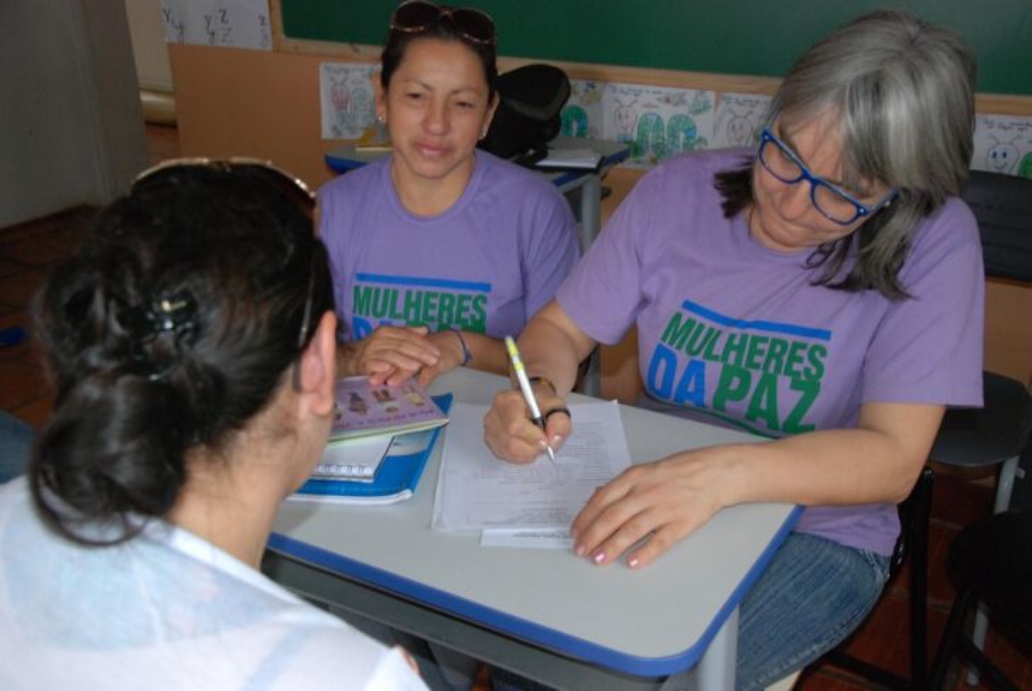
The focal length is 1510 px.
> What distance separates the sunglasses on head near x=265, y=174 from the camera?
About 1.14 meters
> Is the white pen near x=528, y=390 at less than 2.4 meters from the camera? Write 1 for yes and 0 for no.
1
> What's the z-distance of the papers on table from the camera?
About 1.45 meters
